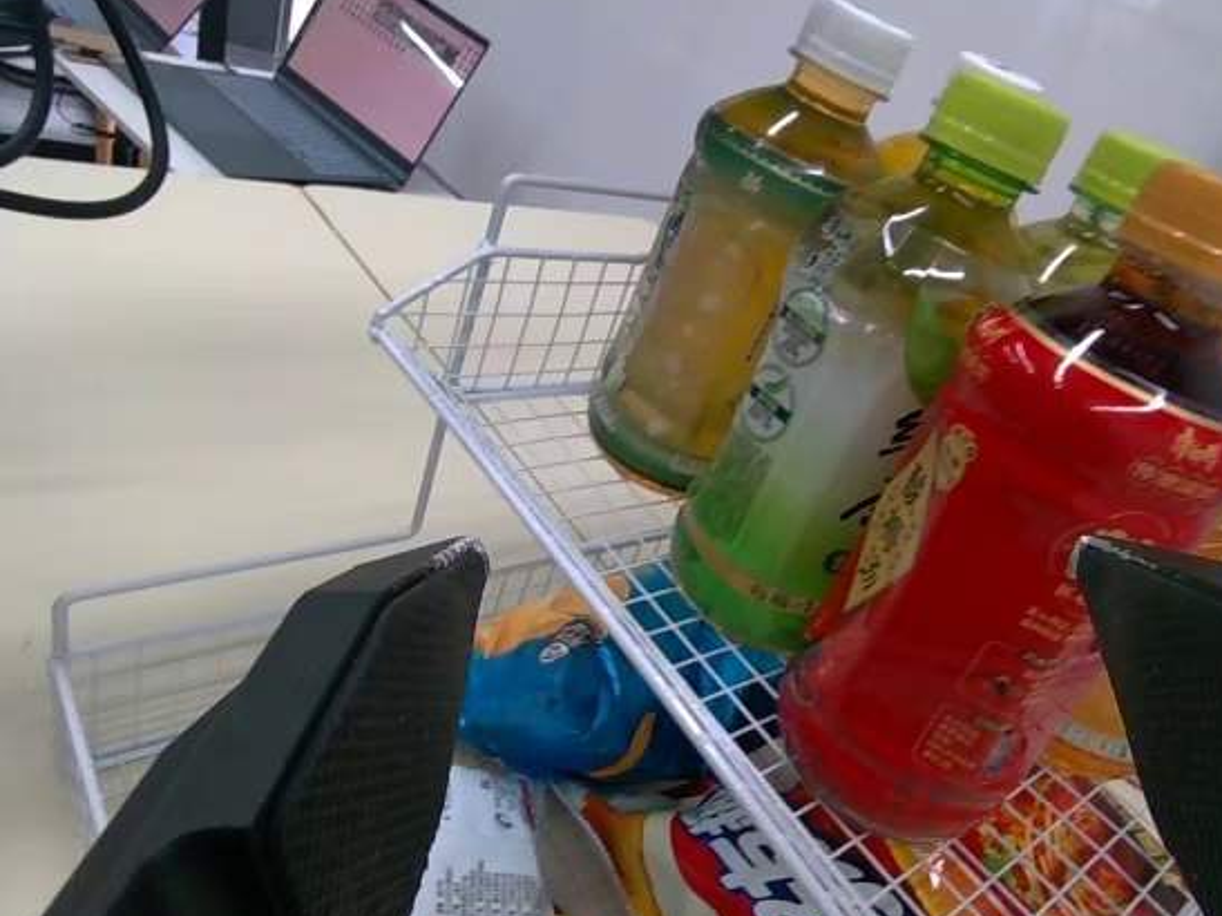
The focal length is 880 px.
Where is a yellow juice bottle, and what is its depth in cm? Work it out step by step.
Position in the image: (783, 150)
Edge pixels: (608, 453), (870, 16)
Size in the image = √((870 - 608)² + (453 - 16)²) = 510 px
Real size ≈ 16.2 cm
Distance = focal length × real size / size in the image = 880 × 16.2 / 510 = 28.0 cm
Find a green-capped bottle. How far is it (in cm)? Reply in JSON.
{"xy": [910, 255], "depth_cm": 21.7}
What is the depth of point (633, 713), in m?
0.299
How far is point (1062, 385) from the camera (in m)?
0.169
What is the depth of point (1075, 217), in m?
0.266
